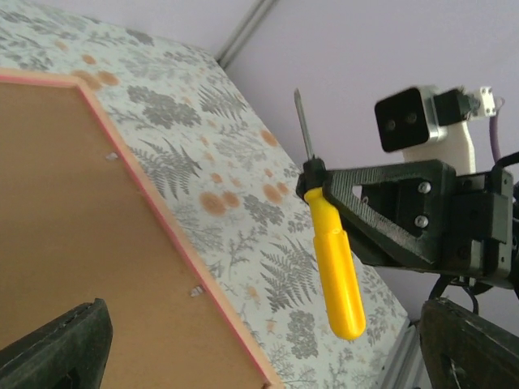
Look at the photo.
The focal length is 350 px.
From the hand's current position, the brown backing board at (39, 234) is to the left.
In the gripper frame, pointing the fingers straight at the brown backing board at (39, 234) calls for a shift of 7 inches to the left and 3 inches down.
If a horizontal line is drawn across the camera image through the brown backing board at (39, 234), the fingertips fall below it.
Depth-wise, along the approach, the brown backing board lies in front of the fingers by 7 inches.
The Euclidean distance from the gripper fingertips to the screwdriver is 4 inches.
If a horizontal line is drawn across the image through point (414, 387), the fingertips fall above it.
